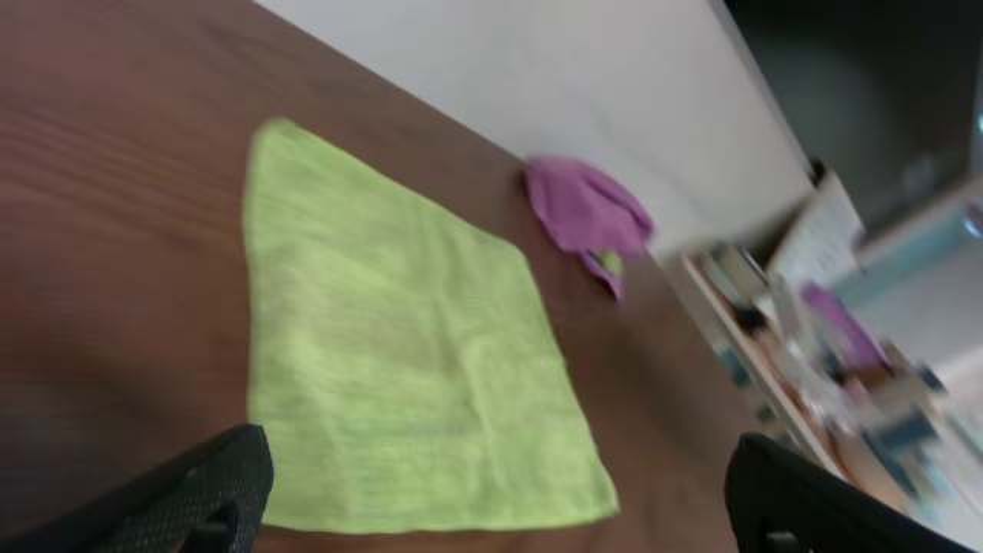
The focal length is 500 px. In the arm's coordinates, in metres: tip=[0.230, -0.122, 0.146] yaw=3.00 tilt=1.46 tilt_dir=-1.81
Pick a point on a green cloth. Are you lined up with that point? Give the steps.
Green cloth: at (415, 407)
Going straight down, the gripper lands: below the picture
Offset right in the picture ≈ 0.072 m
Offset up in the picture ≈ 0.149 m
Picture right, in the arm's axes = (cos(yaw), sin(yaw)) = (cos(3.00), sin(3.00)) = (-0.990, 0.141)
Picture up, in the arm's axes = (-sin(yaw), cos(yaw)) = (-0.141, -0.990)
Move = offset right × picture right + offset up × picture up = 0.072 × (-0.990, 0.141) + 0.149 × (-0.141, -0.990) = (-0.092, -0.137) m
Goal = tip + move = (0.230, -0.122) + (-0.092, -0.137) = (0.138, -0.259) m
Length of the move = √((-0.092)² + (-0.137)²) = 0.165 m
Lined up (within 0.02 m)? 0.165 ≥ 0.02, so no
